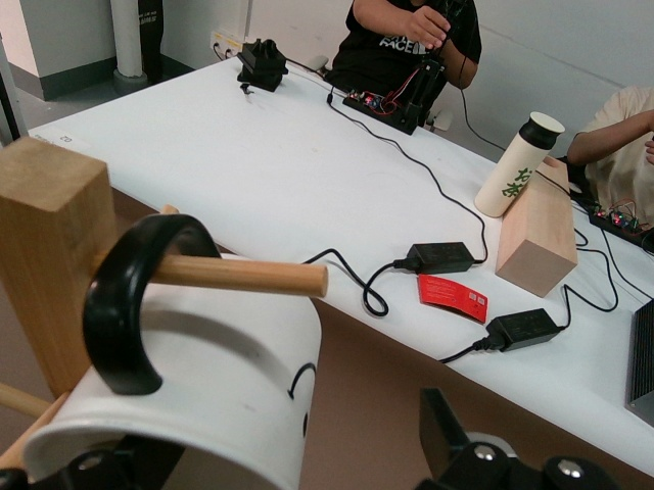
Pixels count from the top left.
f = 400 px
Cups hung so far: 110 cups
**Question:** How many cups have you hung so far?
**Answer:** 110 cups

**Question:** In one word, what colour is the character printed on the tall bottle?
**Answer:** Green

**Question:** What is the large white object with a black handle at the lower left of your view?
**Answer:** A mug

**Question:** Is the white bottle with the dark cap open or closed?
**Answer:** Closed

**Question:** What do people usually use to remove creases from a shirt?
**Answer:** An iron

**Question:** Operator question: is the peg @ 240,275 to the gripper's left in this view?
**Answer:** yes

